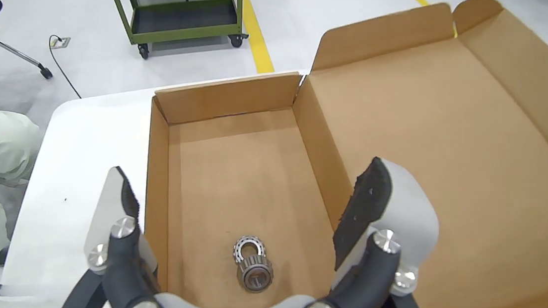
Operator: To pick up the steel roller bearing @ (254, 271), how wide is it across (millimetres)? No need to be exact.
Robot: 33 millimeters
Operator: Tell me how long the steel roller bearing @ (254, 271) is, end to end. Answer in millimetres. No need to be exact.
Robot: 57 millimeters
